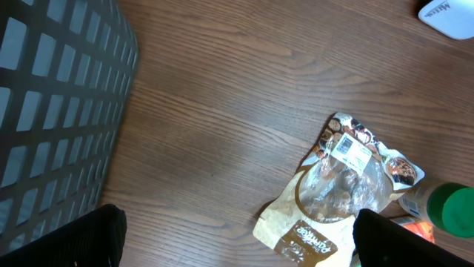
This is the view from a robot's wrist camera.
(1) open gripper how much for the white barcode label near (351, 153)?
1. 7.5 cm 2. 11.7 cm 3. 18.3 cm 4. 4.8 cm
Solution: 4.
